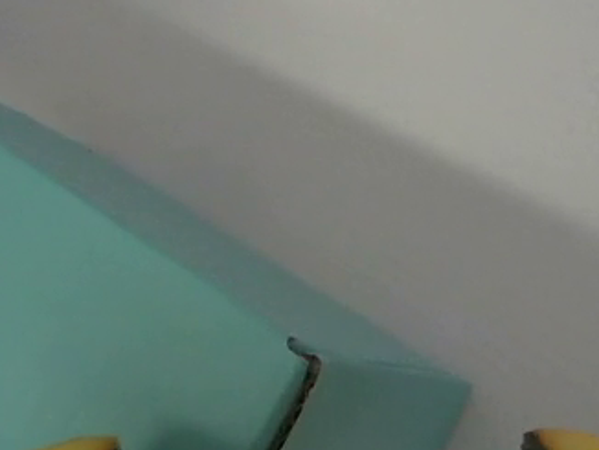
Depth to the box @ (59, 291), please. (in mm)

The depth is 108 millimetres.

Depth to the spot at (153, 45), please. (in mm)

The depth is 265 millimetres.

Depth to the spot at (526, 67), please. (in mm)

The depth is 210 millimetres.

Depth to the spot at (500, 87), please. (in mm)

The depth is 211 millimetres.

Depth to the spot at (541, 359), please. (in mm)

The depth is 184 millimetres.

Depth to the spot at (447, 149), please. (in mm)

The depth is 211 millimetres.

